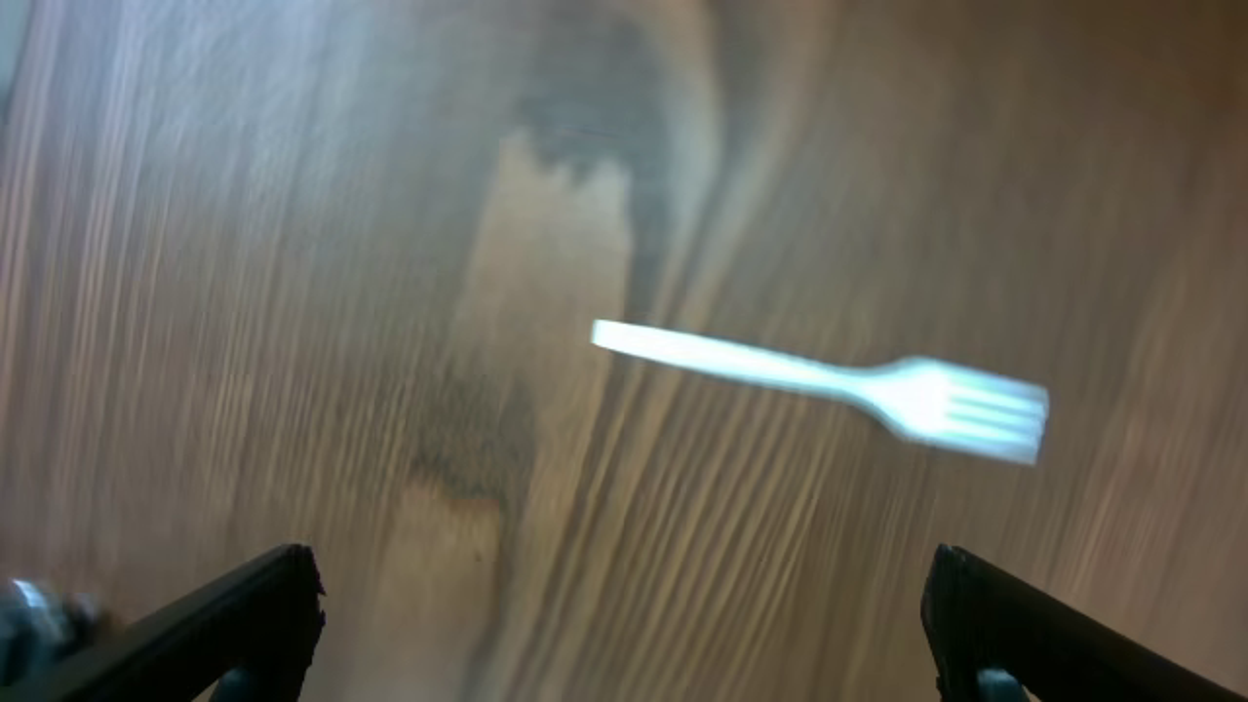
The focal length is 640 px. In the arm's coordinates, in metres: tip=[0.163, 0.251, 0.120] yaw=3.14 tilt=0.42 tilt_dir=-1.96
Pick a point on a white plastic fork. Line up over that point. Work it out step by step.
White plastic fork: pixel (956, 408)
Spot straight below the gripper: (559, 417)
Gap right in the picture ≈ 0.161 m
Gap up in the picture ≈ 0.000 m
Picture right, in the arm's axes = (cos(yaw), sin(yaw)) = (cos(3.14), sin(3.14)) = (-1.000, 0.002)
Picture up, in the arm's axes = (-sin(yaw), cos(yaw)) = (-0.002, -1.000)
Move = gap right × picture right + gap up × picture up = 0.161 × (-1.000, 0.002) + 0.000 × (-0.002, -1.000) = (-0.161, 0.000) m
Target = tip + move = (0.163, 0.251) + (-0.161, 0.000) = (0.002, 0.251) m
Length of the move = √((-0.161)² + 0.000²) = 0.161 m
Lined up before the move (within 0.02 m)? 0.161 ≥ 0.02, so no
